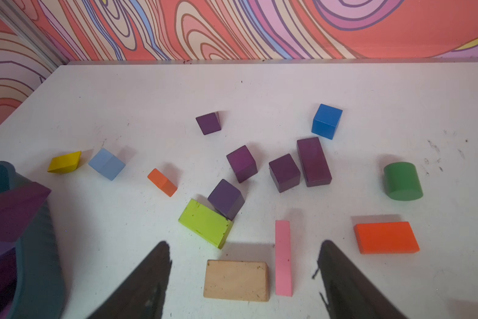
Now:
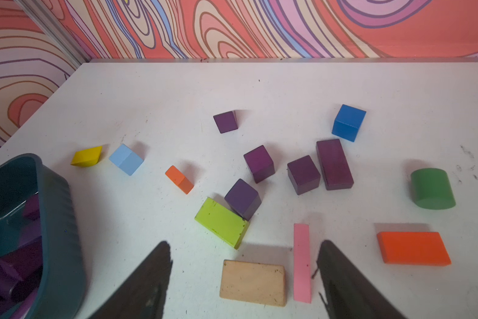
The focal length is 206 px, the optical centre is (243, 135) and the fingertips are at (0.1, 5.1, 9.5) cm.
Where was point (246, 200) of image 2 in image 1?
[229, 200]
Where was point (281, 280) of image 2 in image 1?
[263, 276]
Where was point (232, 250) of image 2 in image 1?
[216, 250]
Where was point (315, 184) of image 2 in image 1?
[296, 181]
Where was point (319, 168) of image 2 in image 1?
[299, 166]
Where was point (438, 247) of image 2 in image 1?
[408, 235]
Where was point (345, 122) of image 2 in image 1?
[323, 121]
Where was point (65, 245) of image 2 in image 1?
[42, 255]
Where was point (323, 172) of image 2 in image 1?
[303, 169]
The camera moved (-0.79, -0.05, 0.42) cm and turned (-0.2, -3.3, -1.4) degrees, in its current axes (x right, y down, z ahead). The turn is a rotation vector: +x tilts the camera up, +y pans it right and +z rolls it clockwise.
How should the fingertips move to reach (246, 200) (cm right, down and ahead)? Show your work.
Same point in image 1: (229, 200)
Lens distortion: small
Corrected for the turn = (229, 200) rotated by (0.2, 3.3, 1.4) degrees = (239, 199)
Shift in x = 239 − 246 = -7 px, too small to triangulate
Estimated depth ≈ 23.9 cm
Right of the camera ≈ 0.3 cm
Down from the camera ≈ 7.1 cm
Offset = (right, down, depth) − fingertips = (0.3, 7.1, 23.9) − (0.1, 5.1, 9.5) = (0.2, 2.0, 14.4) cm
Would the fingertips close on that exact spot? no
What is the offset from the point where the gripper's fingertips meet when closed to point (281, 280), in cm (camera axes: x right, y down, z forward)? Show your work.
Same point in image 1: (263, 276)
Lens distortion: small
Corrected for the turn = (263, 276) rotated by (0.2, 3.3, 1.4) degrees = (272, 276)
Shift in x = 272 − 281 = -9 px, too small to triangulate
Estimated depth ≈ 18.9 cm
Right of the camera ≈ 3.5 cm
Down from the camera ≈ 12.5 cm
Offset = (right, down, depth) − fingertips = (3.5, 12.5, 18.9) − (0.1, 5.1, 9.5) = (3.4, 7.4, 9.4) cm
Would the fingertips close on that exact spot? no
